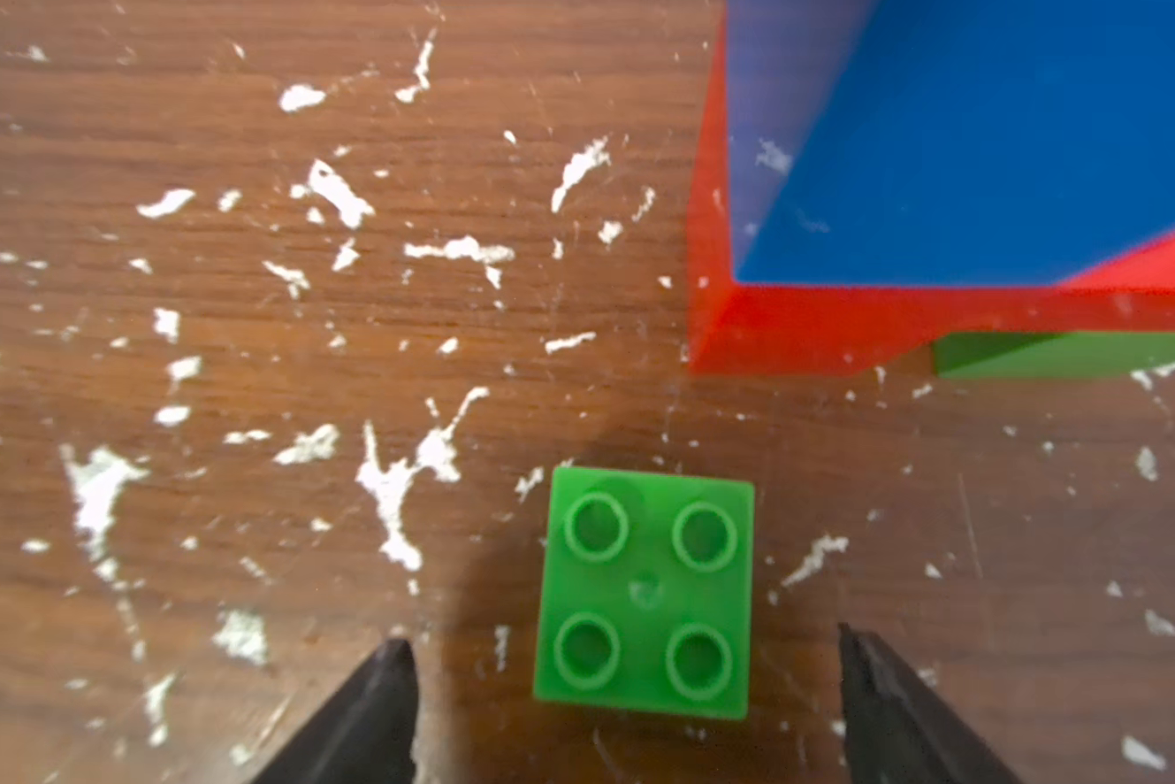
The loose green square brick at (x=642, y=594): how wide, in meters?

Approximately 0.031 meters.

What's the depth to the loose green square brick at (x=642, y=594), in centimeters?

Approximately 8.8 centimeters.

